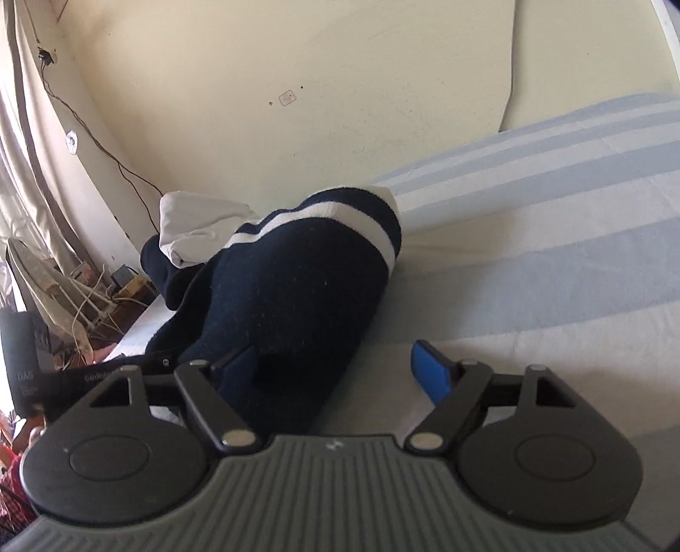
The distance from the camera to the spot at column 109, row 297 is 0.689 metres.
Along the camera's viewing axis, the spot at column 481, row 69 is 0.367 metres out.
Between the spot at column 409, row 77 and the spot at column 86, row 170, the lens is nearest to the spot at column 409, row 77.
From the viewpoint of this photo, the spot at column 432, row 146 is 0.476 metres away.
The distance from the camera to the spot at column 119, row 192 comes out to 0.678 metres.
